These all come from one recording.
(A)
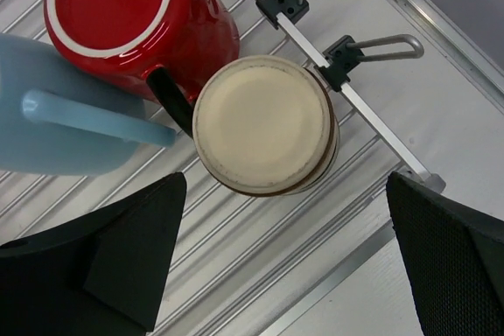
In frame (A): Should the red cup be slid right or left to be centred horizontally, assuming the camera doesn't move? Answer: Right.
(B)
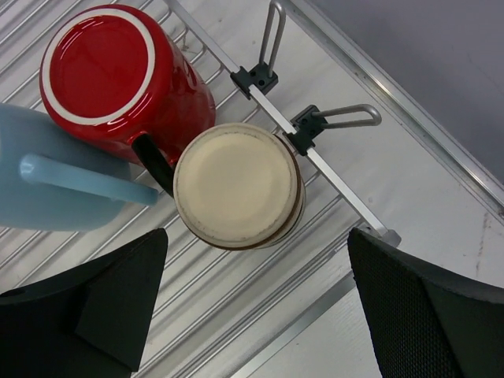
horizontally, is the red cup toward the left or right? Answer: Left.
